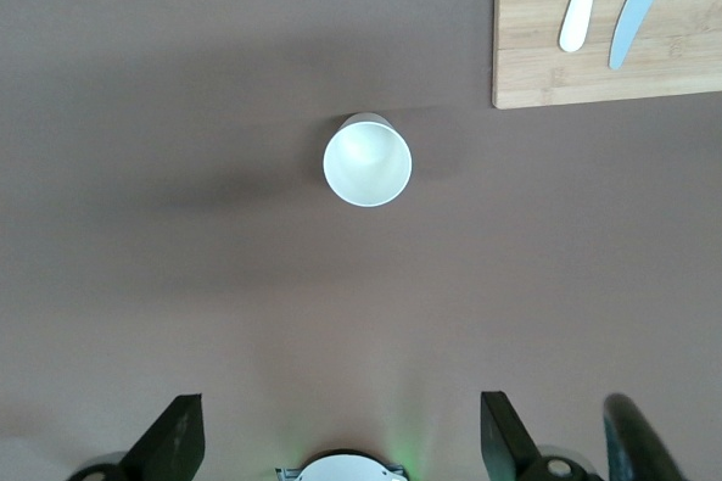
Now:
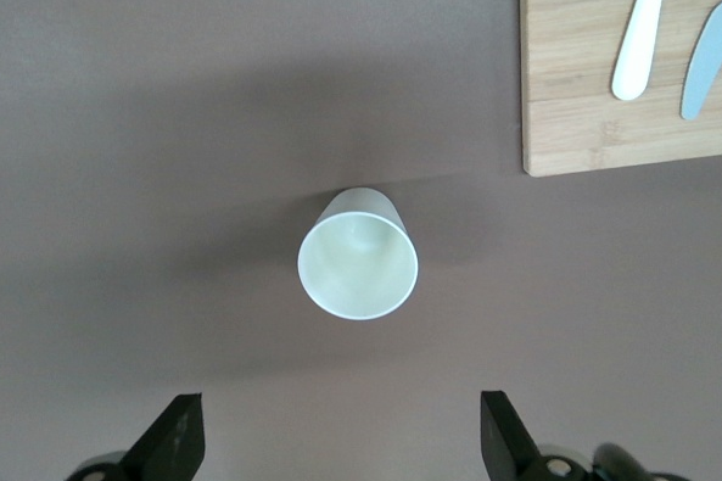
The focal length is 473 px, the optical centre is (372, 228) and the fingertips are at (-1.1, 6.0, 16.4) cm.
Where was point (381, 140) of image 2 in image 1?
[385, 76]
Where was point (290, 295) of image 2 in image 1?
[307, 200]
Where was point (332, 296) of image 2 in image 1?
[346, 190]
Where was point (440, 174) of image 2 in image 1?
[428, 105]
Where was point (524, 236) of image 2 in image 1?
[491, 157]
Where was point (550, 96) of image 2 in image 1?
[514, 46]
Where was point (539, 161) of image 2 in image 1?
[504, 96]
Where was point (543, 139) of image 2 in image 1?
[508, 79]
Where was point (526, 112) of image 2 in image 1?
[496, 58]
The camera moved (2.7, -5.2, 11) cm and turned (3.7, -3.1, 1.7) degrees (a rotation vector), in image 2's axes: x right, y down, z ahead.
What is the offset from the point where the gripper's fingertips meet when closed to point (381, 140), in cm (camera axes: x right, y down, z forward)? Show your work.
Same point in image 1: (385, 76)
Lens distortion: small
Without the rotation = (385, 76) rotated by (-3.7, 3.1, -1.7) degrees = (406, 108)
Shift in y = 108 - 140 = -32 px
Pixels from centre = 108 - 228 = -120 px
Depth = (focal length * move down - pixels from centre * move ahead) / shift = (473 * (-5.2) - (-120) * 11) / (-32) = (-2459.6 - (-1320)) / (-32) = -1139.6 / (-32) = 35.6 cm
Right of the camera = (x - centre x) * depth / focal length = (381 - 372) * 35.6 / 473 = 0.7 cm
Down from the camera = (y - centre y) * depth / focal length = (140 - 228) * 35.6 / 473 = -6.6 cm
Offset = (right, down, depth) - fingertips = (0.7, -6.6, 35.6) - (-1.1, 6.0, 16.4) = (1.8, -12.6, 19.2) cm
Between the fingers? no
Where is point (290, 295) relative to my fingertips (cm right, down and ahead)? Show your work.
Same point in image 1: (307, 200)
Lens distortion: small
Without the rotation = (307, 200) rotated by (-3.7, 3.1, -1.7) degrees = (333, 232)
Shift in y = 232 - 295 = -63 px
Pixels from centre = 232 - 228 = 4 px
Depth = (focal length * move down - pixels from centre * move ahead) / shift = (473 * (-5.2) - 4 * 11) / (-63) = (-2459.6 - 44) / (-63) = -2503.6 / (-63) = 39.7 cm
Right of the camera = (x - centre x) * depth / focal length = (290 - 372) * 39.7 / 473 = -6.9 cm
Down from the camera = (y - centre y) * depth / focal length = (295 - 228) * 39.7 / 473 = 5.6 cm
Offset = (right, down, depth) - fingertips = (-6.9, 5.6, 39.7) - (-1.1, 6.0, 16.4) = (-5.8, -0.4, 23.3) cm
Between the fingers? no
